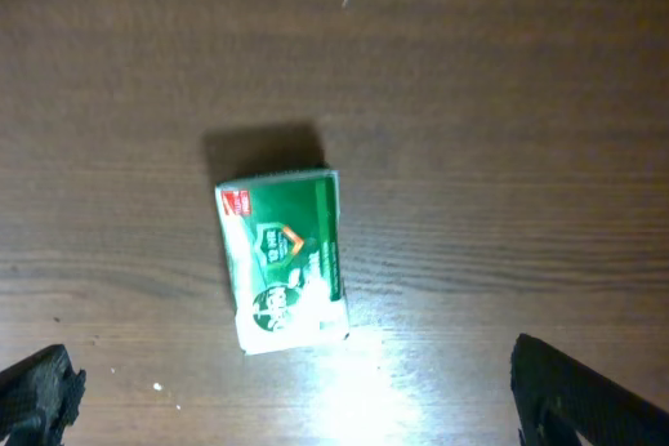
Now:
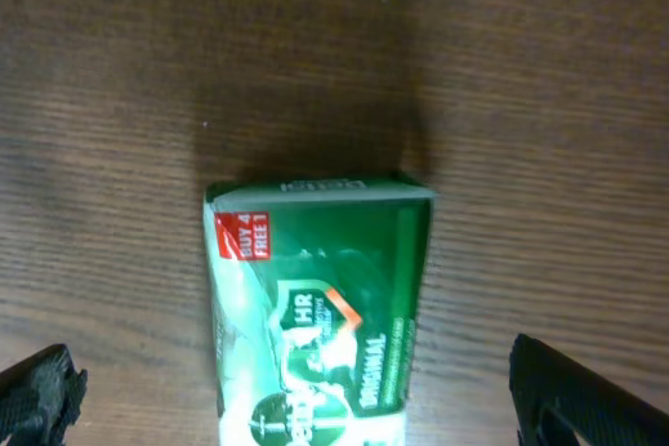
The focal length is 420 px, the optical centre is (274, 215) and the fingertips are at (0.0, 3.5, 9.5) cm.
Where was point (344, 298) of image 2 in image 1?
[292, 231]
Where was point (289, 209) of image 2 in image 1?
[258, 186]
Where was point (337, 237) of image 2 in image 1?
[284, 199]
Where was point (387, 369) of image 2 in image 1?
[324, 272]
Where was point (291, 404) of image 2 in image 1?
[272, 297]
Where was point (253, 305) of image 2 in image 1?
[245, 240]
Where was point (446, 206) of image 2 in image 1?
[358, 182]
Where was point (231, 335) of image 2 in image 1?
[235, 263]
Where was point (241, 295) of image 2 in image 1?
[238, 236]
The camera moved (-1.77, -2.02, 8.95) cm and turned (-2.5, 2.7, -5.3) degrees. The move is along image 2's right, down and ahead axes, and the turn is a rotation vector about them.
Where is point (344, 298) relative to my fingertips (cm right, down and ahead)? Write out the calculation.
In image 1: (292, 231)
Lens distortion: small
Corrected for the turn = (292, 231) rotated by (2.5, -2.7, 5.3) degrees = (272, 213)
Shift in y = 213 - 298 = -85 px
Pixels from centre = 213 - 215 = -2 px
Depth = (focal length * move down - pixels from centre * move ahead) / shift = (420 * (-2.02) - (-2) * 8.95) / (-85) = (-848.4 - (-17.9)) / (-85) = -830.5 / (-85) = 9.8 cm
Right of the camera = (x - centre x) * depth / focal length = (344 - 274) * 9.8 / 420 = 1.6 cm
Down from the camera = (y - centre y) * depth / focal length = (298 - 215) * 9.8 / 420 = 1.9 cm
Offset = (right, down, depth) - fingertips = (1.6, 1.9, 9.8) - (0.0, 3.5, 9.5) = (1.6, -1.6, 0.3) cm
Would closing now pinch that exact spot? maybe
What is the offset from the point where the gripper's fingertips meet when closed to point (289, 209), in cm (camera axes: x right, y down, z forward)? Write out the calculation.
In image 1: (258, 186)
Lens distortion: small
Corrected for the turn = (258, 186) rotated by (2.5, -2.7, 5.3) degrees = (242, 165)
Shift in x = 242 - 289 = -47 px
Pixels from centre = 242 - 274 = -32 px
Depth = (focal length * move right - pixels from centre * move ahead) / shift = (420 * (-1.77) - (-32) * 8.95) / (-47) = (-743.4 - (-286.4)) / (-47) = -457 / (-47) = 9.7 cm
Right of the camera = (x - centre x) * depth / focal length = (289 - 274) * 9.7 / 420 = 0.3 cm
Down from the camera = (y - centre y) * depth / focal length = (209 - 215) * 9.7 / 420 = -0.1 cm
Offset = (right, down, depth) - fingertips = (0.3, -0.1, 9.7) - (0.0, 3.5, 9.5) = (0.3, -3.6, 0.2) cm
Would closing now pinch that exact spot? no
